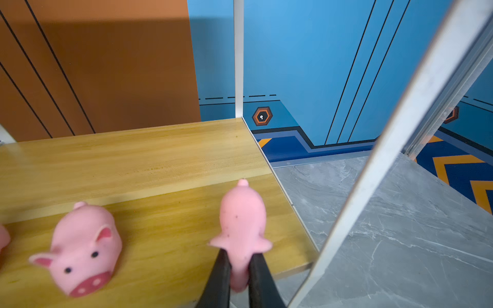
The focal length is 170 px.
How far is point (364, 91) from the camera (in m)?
0.406
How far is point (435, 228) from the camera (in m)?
0.310
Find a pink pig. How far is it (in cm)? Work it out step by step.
Position in the image: (81, 259)
Edge pixels: (56, 225), (111, 275)
Size in pixels = sqrt((111 - 56)^2 + (275 - 225)^2) = 74 px
Physical size: about 4.1 cm
Distance = focal length * physical size / size in pixels = 170 * 4.1 / 74 = 9.4 cm
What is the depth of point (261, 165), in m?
0.181
